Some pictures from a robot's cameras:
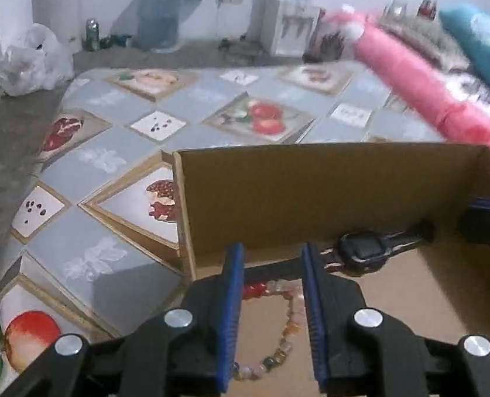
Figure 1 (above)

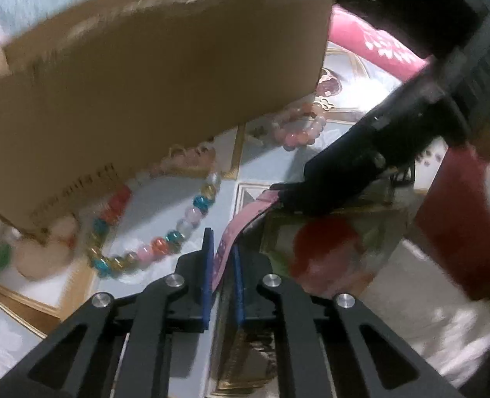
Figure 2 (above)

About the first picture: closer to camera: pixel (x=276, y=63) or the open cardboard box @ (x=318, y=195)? open cardboard box @ (x=318, y=195)
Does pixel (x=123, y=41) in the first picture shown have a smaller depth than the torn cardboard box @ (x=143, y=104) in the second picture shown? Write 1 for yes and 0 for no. 0
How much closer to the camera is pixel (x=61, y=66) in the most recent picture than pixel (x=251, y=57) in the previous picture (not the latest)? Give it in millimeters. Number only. 1885
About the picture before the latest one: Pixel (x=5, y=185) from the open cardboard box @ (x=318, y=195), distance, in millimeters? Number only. 1094
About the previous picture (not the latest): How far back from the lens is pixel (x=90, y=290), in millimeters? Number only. 275
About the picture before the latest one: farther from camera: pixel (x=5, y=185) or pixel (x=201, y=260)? pixel (x=5, y=185)
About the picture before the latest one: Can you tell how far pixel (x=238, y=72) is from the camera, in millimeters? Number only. 628
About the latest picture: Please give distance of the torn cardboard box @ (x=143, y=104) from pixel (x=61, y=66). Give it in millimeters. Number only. 55
